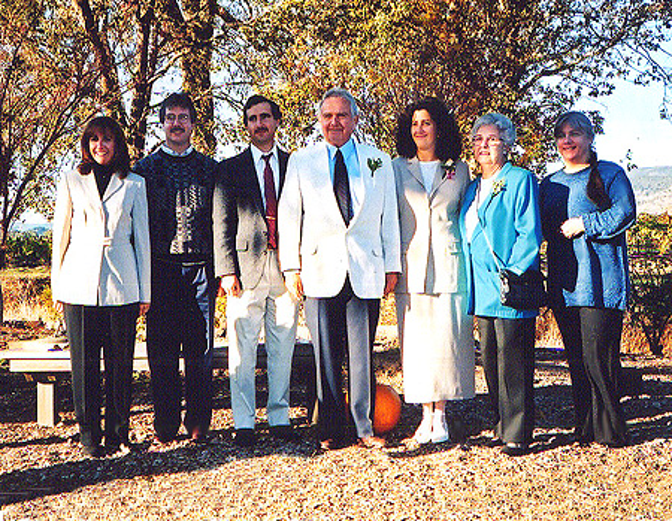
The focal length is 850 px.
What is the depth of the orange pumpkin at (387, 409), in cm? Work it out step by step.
Endpoints: (385, 384), (381, 435)
Physical size ≈ 34.4 cm
Size in the image = √((385 - 381)² + (435 - 384)²) = 51 px
Depth = focal length · physical size / size in the image = 850 · 34.4 / 51 = 573.3 cm
